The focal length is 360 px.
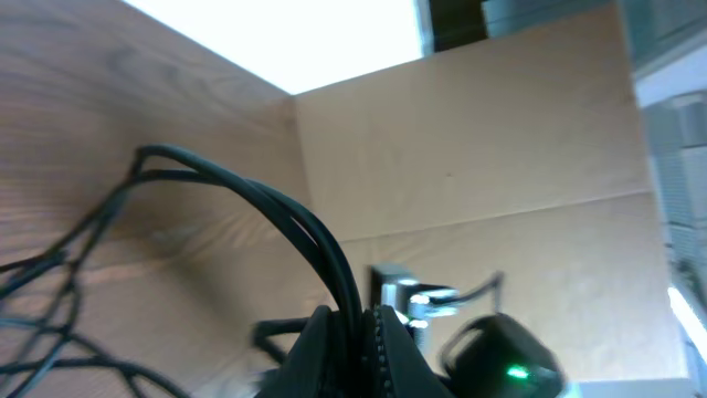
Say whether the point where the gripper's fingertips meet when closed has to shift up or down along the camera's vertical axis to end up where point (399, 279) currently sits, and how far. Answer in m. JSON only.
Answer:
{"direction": "down", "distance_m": 0.026}

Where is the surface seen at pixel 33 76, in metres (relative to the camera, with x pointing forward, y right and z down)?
(0.339, -0.307, -0.117)

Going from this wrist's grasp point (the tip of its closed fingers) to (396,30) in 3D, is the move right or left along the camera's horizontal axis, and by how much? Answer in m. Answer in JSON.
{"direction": "right", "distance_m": 0.080}

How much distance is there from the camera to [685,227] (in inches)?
124.84

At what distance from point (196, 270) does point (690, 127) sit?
3.784 meters

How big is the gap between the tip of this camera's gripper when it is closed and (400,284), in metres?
0.177

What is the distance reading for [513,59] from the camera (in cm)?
82.0

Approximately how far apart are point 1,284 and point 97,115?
0.643 ft

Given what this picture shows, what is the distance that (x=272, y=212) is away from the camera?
9.1 centimetres

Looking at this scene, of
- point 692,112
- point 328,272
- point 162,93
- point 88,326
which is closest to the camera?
point 328,272

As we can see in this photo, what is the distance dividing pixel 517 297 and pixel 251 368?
24.19 inches

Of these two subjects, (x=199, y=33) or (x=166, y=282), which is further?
(x=199, y=33)

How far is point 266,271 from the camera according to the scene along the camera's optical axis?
686 millimetres

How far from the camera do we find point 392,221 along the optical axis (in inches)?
35.90

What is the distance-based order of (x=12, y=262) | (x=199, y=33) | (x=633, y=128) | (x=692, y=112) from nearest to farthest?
(x=12, y=262) → (x=199, y=33) → (x=633, y=128) → (x=692, y=112)

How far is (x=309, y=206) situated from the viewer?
3.113 feet

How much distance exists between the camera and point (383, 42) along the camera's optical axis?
0.755 meters

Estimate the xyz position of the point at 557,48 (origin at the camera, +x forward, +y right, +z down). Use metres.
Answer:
(0.795, 0.449, -0.338)

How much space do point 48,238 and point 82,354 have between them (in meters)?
0.114

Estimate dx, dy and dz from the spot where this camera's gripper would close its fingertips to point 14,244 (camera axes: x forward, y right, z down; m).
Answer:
(0.205, -0.288, 0.005)

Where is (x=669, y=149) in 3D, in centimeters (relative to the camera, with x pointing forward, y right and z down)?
(304.4, 269.0, -42.5)

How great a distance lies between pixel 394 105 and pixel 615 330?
2.376 feet

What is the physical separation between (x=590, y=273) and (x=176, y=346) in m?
0.835

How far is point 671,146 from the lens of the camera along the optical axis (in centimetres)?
303.5

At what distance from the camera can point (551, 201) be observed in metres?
0.815

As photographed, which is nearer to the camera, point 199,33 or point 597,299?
point 199,33

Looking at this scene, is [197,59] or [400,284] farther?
[197,59]
